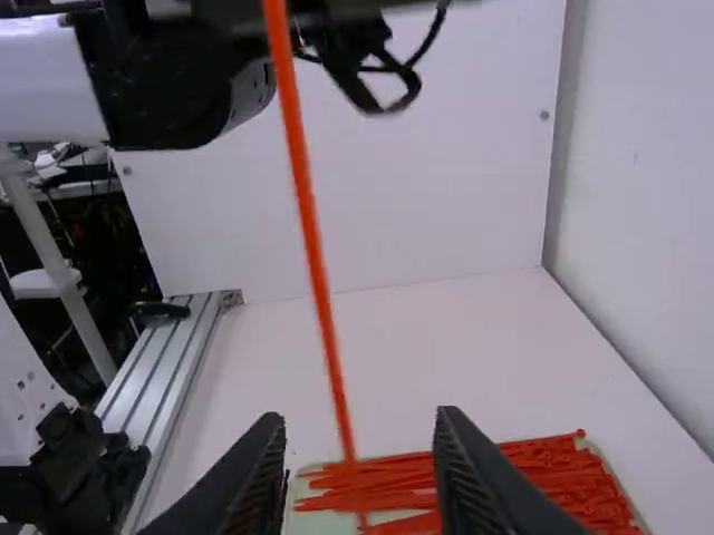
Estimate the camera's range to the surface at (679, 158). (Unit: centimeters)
52.8 centimeters
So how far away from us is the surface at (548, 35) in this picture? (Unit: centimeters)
69.1 centimeters
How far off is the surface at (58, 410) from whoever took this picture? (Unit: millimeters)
385 millimeters
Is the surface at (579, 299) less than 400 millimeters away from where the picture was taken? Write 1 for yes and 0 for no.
0
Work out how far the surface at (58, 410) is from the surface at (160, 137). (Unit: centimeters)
31.9 centimeters
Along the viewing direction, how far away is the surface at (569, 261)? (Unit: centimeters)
82.8 centimeters
